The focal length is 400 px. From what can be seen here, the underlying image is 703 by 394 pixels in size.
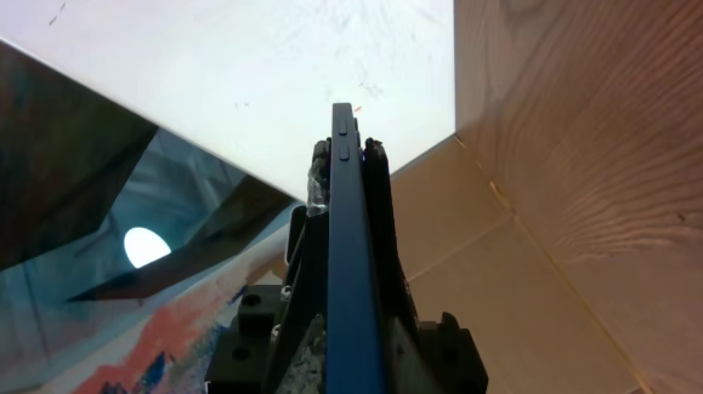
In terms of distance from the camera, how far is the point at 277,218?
91.3 cm

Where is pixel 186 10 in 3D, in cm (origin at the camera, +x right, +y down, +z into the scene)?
(-13.4, -15.1, 31.6)

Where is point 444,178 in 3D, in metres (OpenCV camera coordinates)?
(0.211, -0.041, 0.894)

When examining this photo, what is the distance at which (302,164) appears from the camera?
659 millimetres

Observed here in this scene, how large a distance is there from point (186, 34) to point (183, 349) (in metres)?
0.813

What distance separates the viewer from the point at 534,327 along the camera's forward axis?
0.785 meters

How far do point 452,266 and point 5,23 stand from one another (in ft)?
2.588

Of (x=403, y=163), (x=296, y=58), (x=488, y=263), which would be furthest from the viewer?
(x=403, y=163)

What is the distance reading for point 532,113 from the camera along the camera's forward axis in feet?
1.546

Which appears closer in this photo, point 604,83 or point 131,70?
point 604,83

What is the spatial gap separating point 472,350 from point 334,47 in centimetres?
39.8

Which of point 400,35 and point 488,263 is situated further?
point 488,263

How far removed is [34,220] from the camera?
1.031 m

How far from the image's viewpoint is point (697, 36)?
22.2 cm

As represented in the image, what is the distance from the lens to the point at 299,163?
648mm

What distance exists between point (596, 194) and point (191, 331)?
87.7 cm

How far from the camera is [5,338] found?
1003 mm

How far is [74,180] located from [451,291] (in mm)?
962

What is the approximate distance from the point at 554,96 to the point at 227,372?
0.408m

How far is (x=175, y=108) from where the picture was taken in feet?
1.329

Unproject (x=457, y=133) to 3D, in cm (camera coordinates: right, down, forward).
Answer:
(23.7, -14.1, 88.9)

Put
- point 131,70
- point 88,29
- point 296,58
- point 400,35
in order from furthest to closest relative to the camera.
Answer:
point 400,35 → point 296,58 → point 131,70 → point 88,29

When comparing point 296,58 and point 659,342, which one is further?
point 659,342
